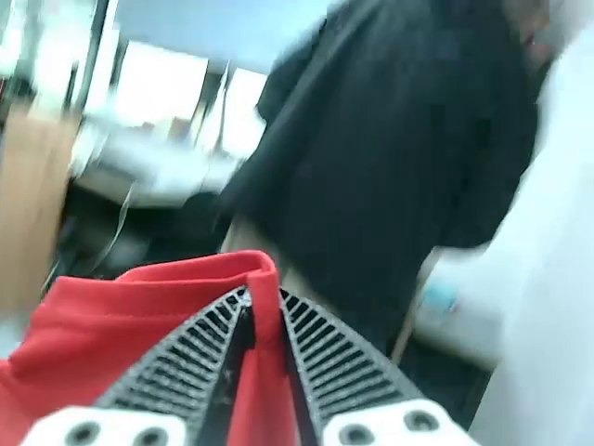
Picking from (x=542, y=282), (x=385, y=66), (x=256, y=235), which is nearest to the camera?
(x=385, y=66)

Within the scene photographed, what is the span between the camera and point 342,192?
64.0cm

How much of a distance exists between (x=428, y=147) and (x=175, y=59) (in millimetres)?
1789

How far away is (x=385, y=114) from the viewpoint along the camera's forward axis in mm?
611

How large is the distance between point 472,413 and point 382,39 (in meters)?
1.277

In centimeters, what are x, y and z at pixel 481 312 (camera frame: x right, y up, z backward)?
(65.5, -33.0, -146.8)

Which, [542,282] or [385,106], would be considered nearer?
[385,106]

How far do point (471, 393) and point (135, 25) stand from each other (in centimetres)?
225.3

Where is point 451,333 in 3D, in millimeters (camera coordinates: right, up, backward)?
(491, -356, -1305)

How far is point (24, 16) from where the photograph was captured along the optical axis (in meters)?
1.961

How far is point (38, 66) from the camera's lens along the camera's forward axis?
200.1cm

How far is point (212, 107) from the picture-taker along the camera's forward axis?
2.021m

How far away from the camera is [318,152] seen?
65.1 cm

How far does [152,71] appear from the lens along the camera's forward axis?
2111mm

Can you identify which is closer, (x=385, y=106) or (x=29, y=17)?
(x=385, y=106)

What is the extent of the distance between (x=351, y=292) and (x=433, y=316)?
787mm

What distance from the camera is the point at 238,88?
1.969 metres
